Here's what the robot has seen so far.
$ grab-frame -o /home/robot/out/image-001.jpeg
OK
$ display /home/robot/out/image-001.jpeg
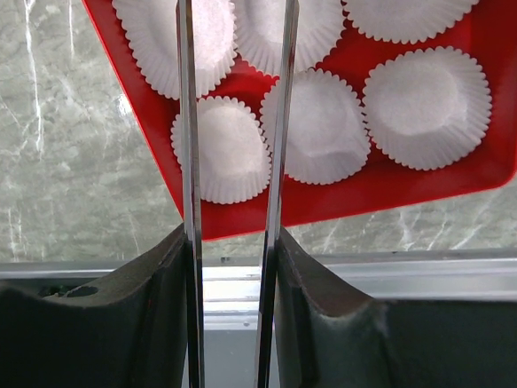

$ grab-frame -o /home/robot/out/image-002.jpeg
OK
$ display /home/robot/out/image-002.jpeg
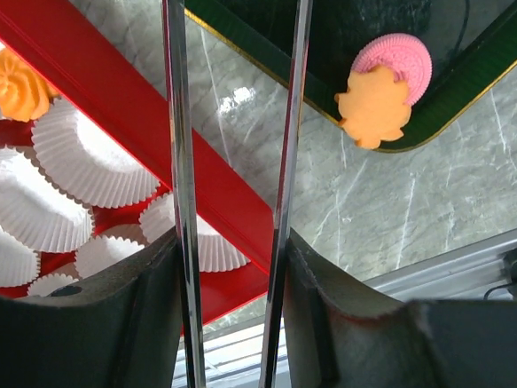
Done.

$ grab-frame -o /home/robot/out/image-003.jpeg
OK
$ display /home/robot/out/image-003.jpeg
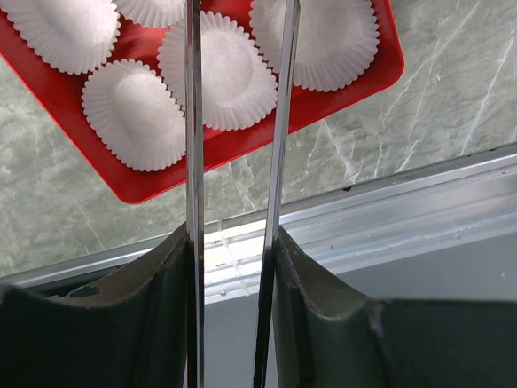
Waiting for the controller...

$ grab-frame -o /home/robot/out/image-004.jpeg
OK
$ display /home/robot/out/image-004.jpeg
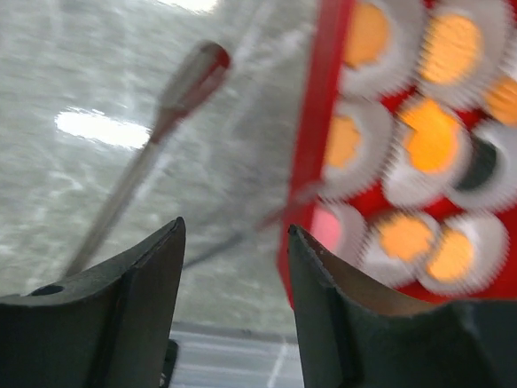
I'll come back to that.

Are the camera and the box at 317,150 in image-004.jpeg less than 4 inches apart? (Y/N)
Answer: N.
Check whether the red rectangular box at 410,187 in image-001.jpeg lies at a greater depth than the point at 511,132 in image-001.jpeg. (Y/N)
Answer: Y.
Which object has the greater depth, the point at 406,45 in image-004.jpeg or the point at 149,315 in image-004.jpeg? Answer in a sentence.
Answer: The point at 406,45 in image-004.jpeg is further.
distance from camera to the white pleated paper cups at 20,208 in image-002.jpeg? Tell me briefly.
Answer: 9.2 inches or so.
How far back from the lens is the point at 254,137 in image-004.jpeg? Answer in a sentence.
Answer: Its depth is about 10.7 inches.
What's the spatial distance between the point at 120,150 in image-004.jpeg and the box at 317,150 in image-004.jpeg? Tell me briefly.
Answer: Approximately 5.8 inches.
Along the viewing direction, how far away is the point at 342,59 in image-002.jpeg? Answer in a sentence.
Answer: The camera is 7.6 inches from the point at 342,59 in image-002.jpeg.
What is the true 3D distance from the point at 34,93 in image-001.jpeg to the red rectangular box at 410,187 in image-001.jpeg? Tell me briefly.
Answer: About 10.8 inches apart.
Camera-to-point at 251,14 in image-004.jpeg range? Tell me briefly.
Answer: 9.3 inches from the camera.
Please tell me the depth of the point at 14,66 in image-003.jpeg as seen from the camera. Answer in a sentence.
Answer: It's 7.3 inches away.
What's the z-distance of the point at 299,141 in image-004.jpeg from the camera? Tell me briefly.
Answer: Close to 10.4 inches.
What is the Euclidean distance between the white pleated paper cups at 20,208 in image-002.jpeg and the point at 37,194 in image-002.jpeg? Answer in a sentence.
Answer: I'd say 0.5 inches.
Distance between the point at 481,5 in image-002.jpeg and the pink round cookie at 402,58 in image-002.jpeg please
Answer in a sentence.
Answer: I get 1.8 inches.
